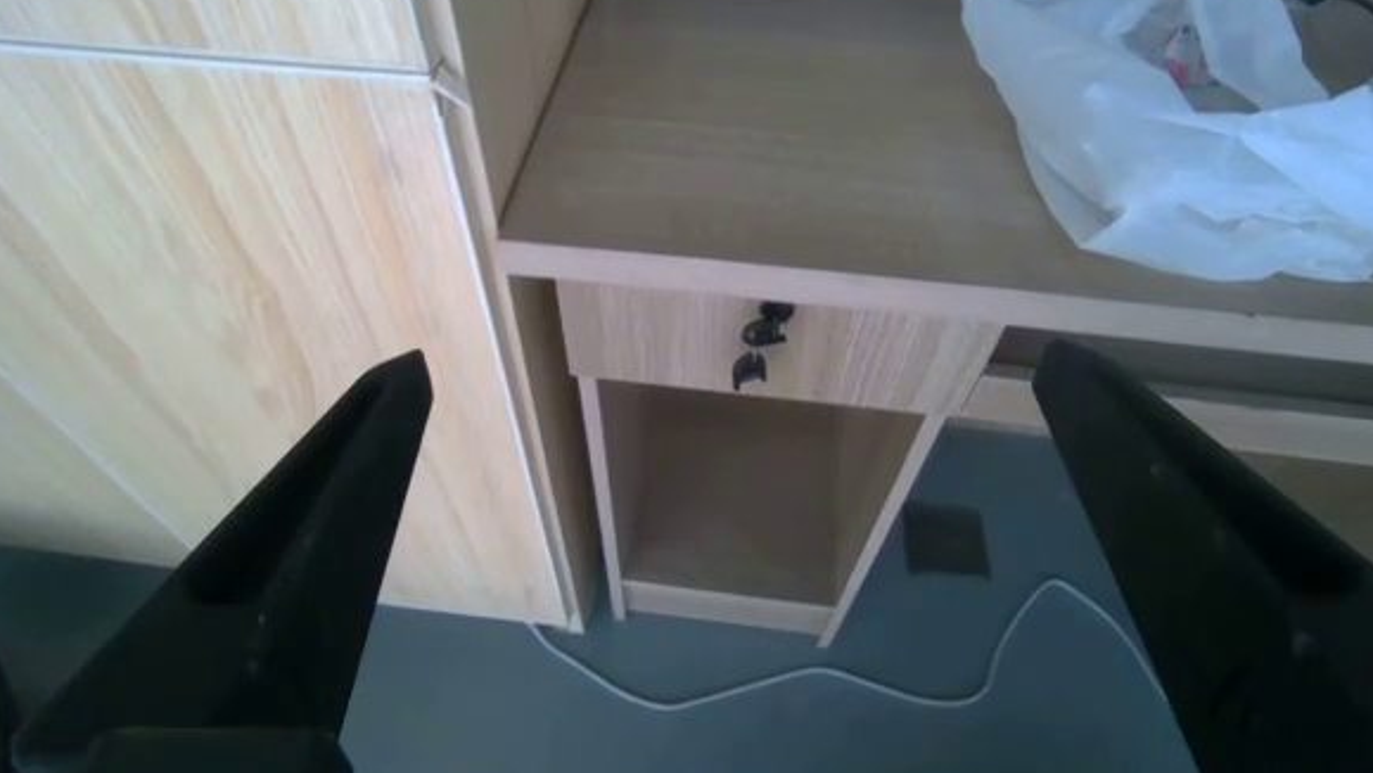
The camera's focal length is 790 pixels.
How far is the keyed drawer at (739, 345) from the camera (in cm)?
51.7
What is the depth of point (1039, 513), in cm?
110.5
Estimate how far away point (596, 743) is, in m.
0.911
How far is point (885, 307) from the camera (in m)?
0.454
